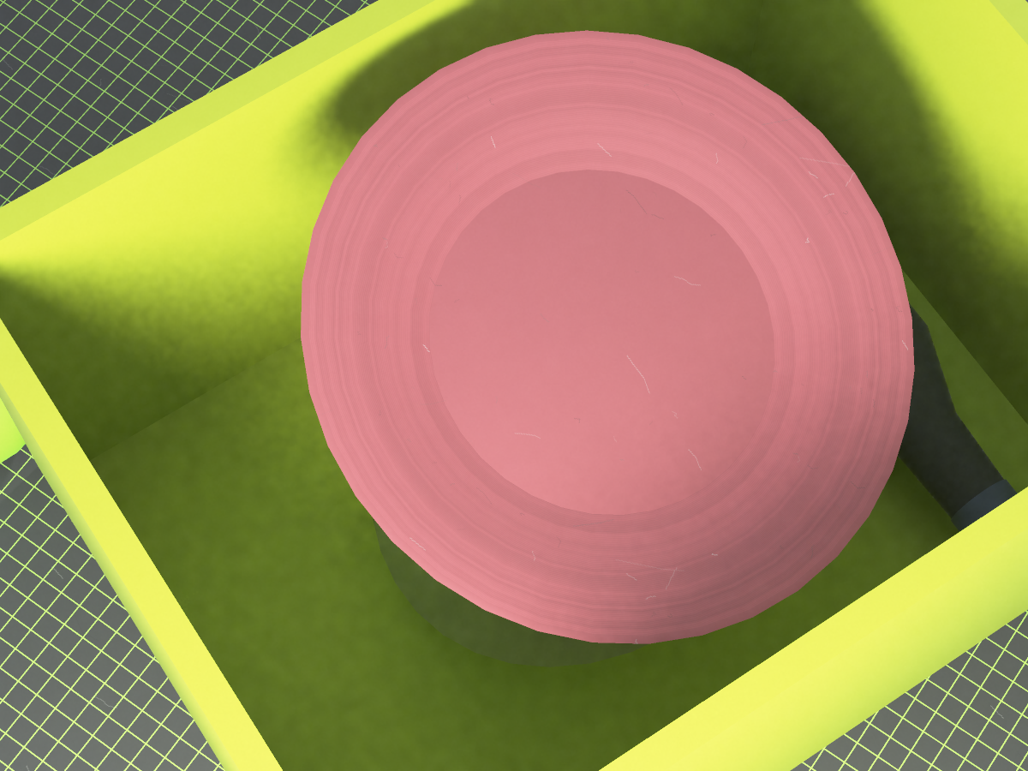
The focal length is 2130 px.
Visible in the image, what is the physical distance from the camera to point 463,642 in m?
0.882

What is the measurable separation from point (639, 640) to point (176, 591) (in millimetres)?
264

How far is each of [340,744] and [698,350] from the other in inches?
9.66

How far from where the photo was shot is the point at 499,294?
31.47 inches

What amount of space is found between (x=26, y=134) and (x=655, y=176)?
1.181ft

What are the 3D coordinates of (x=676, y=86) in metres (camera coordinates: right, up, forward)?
(0.063, 0.115, 0.821)

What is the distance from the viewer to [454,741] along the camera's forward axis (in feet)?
3.010

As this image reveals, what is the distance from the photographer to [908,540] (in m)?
0.955

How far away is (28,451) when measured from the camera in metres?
0.969

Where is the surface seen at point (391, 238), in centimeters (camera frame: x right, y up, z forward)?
(-4.5, 5.4, 78.7)

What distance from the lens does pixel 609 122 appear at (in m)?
0.819

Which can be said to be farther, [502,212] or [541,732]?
[541,732]

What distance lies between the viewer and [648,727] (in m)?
0.921

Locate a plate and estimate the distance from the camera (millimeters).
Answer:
(607,337), 805 millimeters

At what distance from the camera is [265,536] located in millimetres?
952

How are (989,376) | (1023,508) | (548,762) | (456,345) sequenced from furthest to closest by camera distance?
1. (989,376)
2. (548,762)
3. (456,345)
4. (1023,508)

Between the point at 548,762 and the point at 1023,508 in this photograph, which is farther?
the point at 548,762

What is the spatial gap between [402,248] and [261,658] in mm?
231
